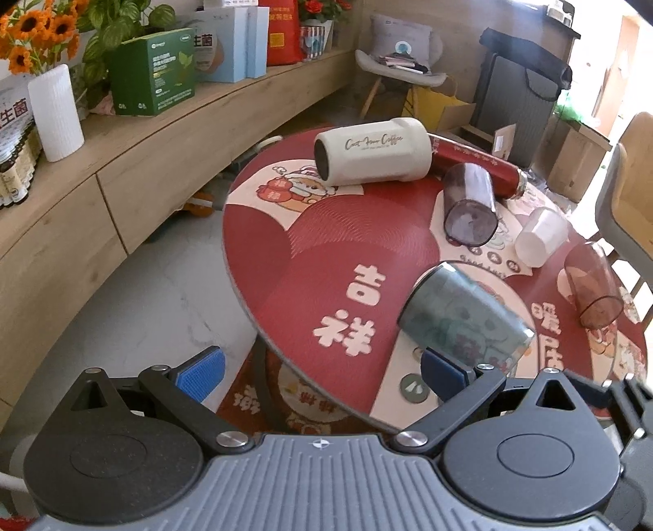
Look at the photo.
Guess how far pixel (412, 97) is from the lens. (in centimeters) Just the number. 139.0
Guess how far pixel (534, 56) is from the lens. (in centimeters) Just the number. 96.3
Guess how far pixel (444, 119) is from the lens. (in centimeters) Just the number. 120.7
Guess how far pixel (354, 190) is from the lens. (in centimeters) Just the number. 37.1
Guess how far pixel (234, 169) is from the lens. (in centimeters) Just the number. 104.0
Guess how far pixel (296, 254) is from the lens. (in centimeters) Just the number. 28.8
